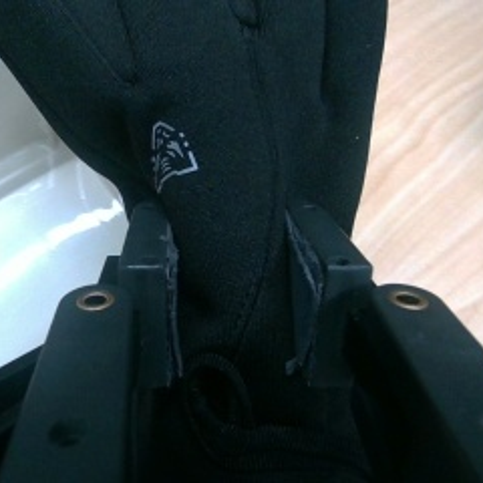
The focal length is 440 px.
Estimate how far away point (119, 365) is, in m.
0.06
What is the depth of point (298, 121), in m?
0.10
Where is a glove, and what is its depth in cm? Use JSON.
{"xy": [242, 111], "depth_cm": 9.4}
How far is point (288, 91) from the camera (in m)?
0.10
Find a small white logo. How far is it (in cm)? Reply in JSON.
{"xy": [172, 159], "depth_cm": 9.5}
